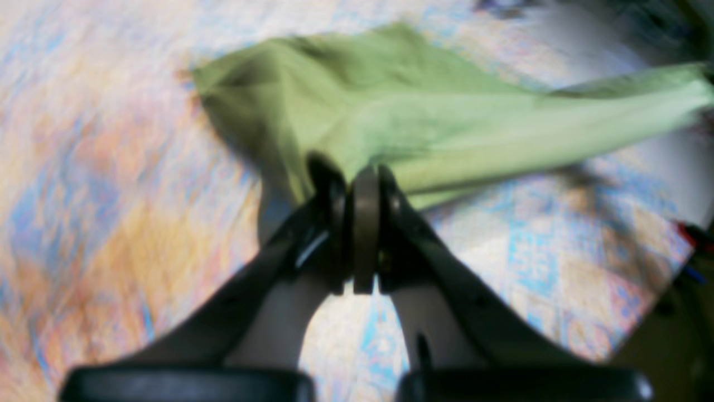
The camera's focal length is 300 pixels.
Estimate the distance between the camera and the table at (112, 195).
29.3 centimetres.

Camera distance of the spot at pixel (564, 300)?
42.6 centimetres.

Depth-wise, which is further back, the spot at pixel (497, 235) or the spot at pixel (57, 237)?
The spot at pixel (497, 235).

